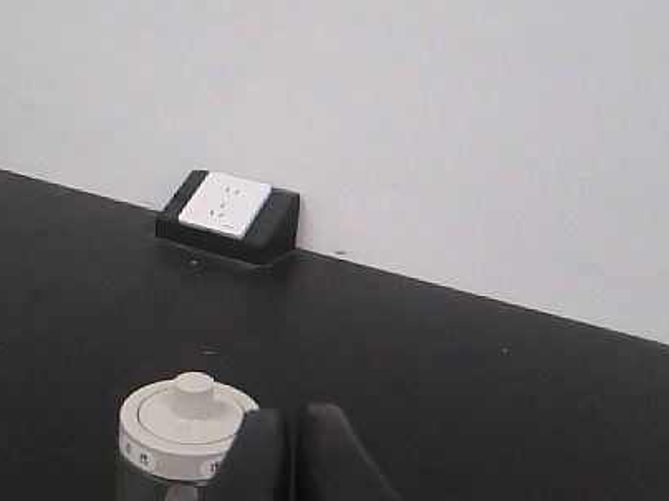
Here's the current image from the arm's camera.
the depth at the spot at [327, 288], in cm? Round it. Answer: About 87 cm from the camera.
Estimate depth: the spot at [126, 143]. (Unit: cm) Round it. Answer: 105 cm, roughly.
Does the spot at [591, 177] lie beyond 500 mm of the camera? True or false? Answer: True
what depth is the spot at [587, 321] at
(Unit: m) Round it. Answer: Close to 0.88 m.
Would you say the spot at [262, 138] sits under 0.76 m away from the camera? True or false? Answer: False
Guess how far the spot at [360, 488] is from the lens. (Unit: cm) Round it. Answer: The camera is 9 cm from the spot at [360, 488].
